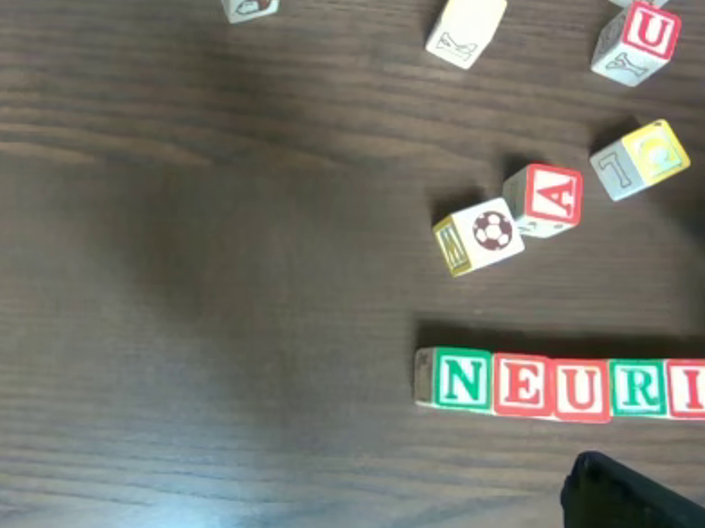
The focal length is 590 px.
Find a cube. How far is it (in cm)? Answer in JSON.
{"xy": [460, 36], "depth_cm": 32.5}
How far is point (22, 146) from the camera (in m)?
0.320
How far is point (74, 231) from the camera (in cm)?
31.4
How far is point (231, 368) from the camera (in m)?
0.308
